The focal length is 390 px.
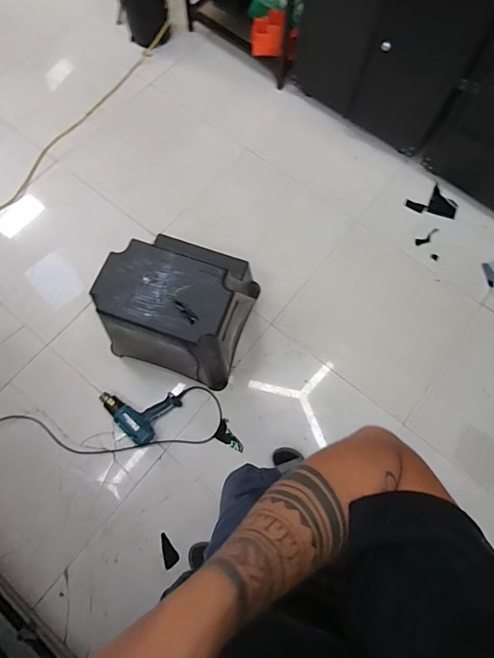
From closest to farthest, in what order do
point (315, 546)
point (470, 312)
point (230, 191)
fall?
point (315, 546) → point (470, 312) → point (230, 191)

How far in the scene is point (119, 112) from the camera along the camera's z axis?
1851 mm

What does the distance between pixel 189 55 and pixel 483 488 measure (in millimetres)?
2311

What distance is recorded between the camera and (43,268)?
1.551 meters

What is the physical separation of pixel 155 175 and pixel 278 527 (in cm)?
201.4

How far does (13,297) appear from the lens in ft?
4.927

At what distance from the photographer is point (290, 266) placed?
1.605 m

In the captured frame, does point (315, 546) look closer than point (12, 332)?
Yes

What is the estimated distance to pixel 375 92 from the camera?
157.3 cm

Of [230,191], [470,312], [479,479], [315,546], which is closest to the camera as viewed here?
[315,546]

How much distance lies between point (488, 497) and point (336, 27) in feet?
5.942

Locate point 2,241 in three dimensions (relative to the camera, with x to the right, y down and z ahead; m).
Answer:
(-1.043, -0.373, 1.682)

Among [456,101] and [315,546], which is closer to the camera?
[315,546]

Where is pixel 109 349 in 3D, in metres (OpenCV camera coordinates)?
(-0.508, 0.074, 1.456)

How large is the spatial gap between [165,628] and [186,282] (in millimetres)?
1022

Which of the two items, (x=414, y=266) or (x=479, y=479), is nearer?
(x=479, y=479)

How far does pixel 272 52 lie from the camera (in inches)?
71.11

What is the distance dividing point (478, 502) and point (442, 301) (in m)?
0.729

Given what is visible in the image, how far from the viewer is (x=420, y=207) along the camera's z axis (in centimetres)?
171.5

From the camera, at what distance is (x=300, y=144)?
188.5 centimetres

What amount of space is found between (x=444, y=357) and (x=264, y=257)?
786mm

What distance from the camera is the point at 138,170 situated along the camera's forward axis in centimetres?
193.3

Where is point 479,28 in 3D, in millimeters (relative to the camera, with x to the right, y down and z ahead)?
(726, -940, 1232)
